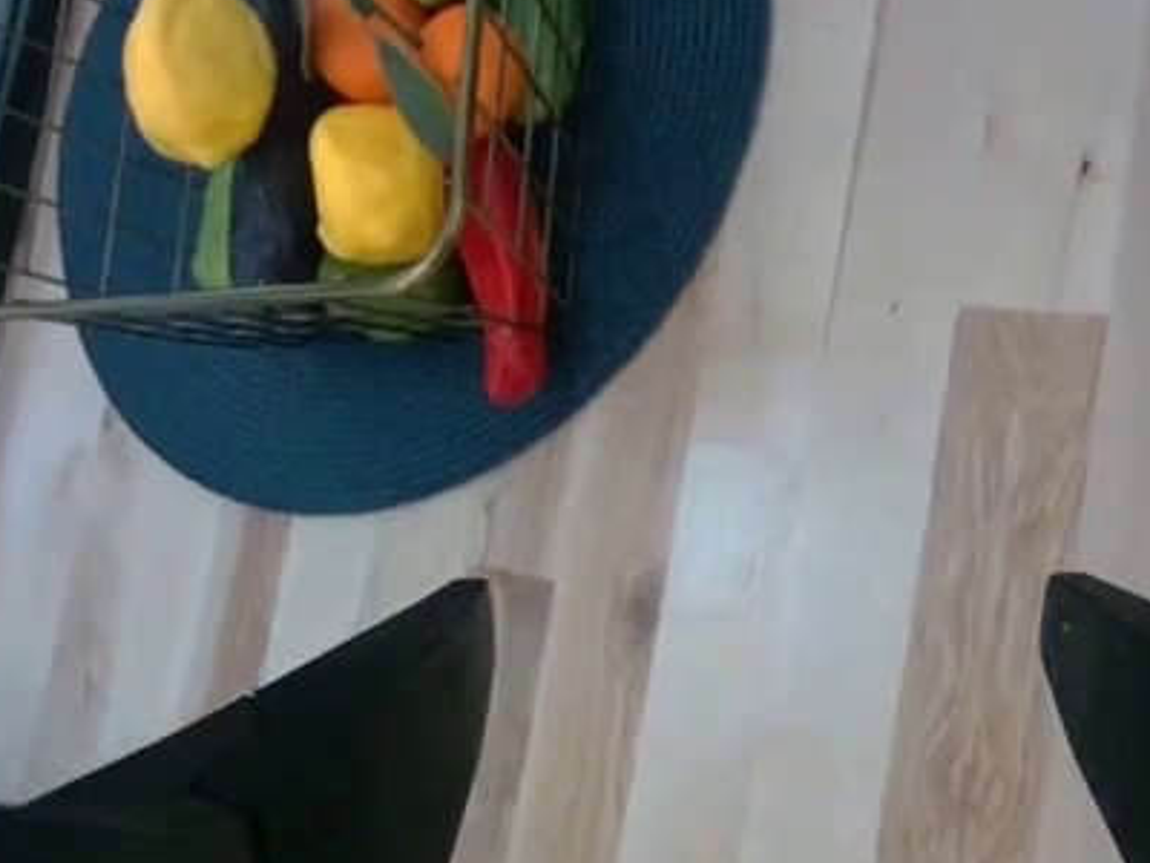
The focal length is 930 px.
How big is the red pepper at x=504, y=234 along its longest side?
Around 9.3 cm.
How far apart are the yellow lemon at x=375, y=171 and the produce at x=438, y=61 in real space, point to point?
Around 4.3 cm.
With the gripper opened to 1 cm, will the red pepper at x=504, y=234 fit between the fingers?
No.
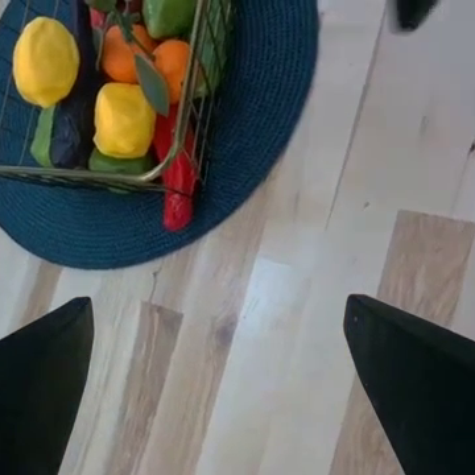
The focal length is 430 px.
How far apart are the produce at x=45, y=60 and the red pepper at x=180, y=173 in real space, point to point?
Around 13.3 cm.
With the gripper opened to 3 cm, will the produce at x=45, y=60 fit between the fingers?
No.
